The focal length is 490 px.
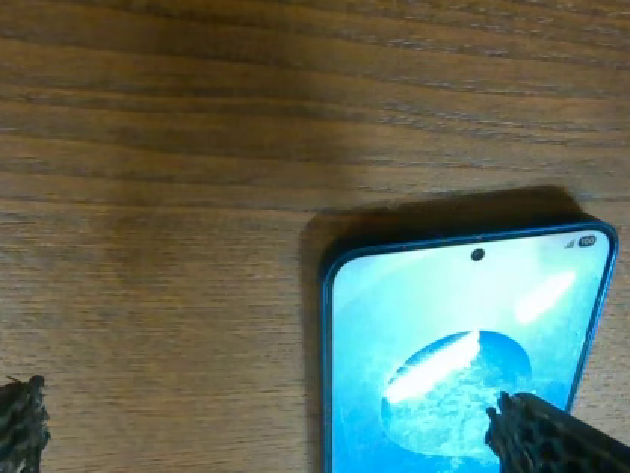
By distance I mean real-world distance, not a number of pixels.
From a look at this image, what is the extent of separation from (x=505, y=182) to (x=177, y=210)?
0.262ft

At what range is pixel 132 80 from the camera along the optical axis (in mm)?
95

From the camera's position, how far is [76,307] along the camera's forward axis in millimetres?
112

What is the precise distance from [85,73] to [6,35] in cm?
1.5

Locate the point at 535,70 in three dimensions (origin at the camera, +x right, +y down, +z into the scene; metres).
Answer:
(0.050, -0.037, 0.114)

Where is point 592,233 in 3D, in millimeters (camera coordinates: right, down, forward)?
(68, -1, 125)

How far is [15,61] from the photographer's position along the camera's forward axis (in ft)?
0.290

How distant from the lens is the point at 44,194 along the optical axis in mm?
100

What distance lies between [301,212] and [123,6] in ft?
0.184

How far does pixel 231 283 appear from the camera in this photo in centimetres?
11.9

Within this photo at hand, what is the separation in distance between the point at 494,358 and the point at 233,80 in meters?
0.099

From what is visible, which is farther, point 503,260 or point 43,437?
point 503,260

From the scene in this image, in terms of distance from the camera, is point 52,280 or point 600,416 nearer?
point 52,280

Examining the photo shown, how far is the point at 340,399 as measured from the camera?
13.1cm

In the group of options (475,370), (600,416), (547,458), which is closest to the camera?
(547,458)

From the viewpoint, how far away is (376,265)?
0.116 metres

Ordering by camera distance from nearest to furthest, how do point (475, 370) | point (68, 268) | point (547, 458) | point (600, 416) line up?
point (547, 458), point (68, 268), point (475, 370), point (600, 416)

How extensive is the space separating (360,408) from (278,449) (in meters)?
0.031

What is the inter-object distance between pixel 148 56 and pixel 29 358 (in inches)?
3.07

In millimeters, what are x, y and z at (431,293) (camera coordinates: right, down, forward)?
(28, 14, 122)

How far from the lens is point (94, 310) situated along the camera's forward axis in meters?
0.113

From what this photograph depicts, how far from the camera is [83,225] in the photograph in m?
0.104

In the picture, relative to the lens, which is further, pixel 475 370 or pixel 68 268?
pixel 475 370
